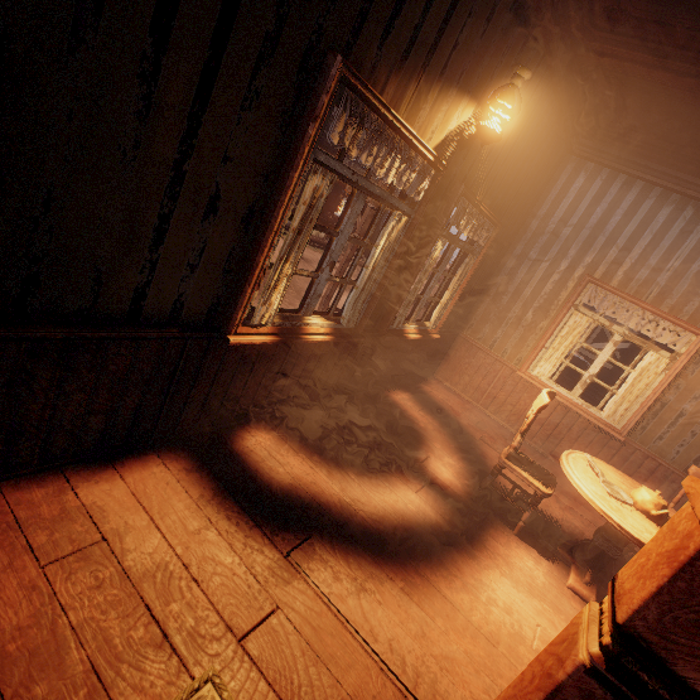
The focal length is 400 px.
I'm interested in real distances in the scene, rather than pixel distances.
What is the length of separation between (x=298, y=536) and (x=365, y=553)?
0.47 meters

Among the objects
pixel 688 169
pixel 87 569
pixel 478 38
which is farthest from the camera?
pixel 688 169

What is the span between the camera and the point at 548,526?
3999mm

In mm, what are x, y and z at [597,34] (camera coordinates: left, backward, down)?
(-2066, -3322, -2625)

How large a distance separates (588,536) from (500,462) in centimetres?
162

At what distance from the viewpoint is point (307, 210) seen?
2.47 metres

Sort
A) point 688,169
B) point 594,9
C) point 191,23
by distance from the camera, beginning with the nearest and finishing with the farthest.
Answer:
point 191,23 < point 594,9 < point 688,169

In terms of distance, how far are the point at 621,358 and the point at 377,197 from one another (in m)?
14.5

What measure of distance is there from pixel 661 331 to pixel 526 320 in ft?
5.35

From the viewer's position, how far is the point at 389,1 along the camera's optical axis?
212 cm

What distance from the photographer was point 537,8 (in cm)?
307

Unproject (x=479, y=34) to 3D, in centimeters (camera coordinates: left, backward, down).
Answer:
(-91, -280, -218)

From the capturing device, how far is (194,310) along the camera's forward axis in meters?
2.33

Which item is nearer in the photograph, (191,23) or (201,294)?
(191,23)

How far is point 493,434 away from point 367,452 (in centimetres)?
266

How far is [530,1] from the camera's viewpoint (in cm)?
301

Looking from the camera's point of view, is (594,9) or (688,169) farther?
(688,169)

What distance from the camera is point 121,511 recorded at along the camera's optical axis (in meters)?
2.13

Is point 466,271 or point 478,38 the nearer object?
point 478,38

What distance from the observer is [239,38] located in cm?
170

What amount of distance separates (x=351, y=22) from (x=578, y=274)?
4.75m

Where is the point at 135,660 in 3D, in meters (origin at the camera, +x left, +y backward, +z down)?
(0.84, -1.61, 1.22)

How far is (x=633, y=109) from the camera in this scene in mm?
4060
